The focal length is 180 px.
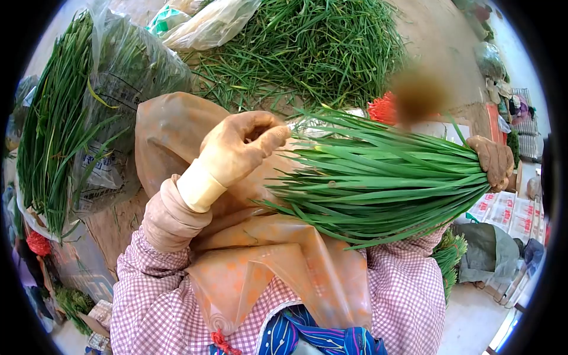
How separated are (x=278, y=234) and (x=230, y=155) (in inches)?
4.62

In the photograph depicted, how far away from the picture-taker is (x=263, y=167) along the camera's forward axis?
361mm

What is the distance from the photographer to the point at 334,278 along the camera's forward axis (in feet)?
0.544

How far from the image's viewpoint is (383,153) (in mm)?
175

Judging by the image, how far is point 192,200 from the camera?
0.168m

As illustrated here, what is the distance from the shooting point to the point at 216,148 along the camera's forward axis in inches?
7.04

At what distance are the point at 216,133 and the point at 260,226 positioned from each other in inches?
4.96

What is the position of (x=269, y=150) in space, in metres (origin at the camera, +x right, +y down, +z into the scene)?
(-0.011, -0.031, 0.197)

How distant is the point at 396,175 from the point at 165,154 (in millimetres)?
285

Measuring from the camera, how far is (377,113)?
0.524m

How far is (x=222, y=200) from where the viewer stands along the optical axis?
28.7cm

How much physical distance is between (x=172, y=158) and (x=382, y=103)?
2.138ft

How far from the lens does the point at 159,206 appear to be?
0.171 m

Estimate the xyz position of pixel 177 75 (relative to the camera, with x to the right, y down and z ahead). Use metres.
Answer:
(-0.298, -0.306, 0.410)

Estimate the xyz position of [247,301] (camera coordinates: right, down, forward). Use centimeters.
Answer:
(-3.0, 11.7, 14.4)

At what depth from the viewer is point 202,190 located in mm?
170
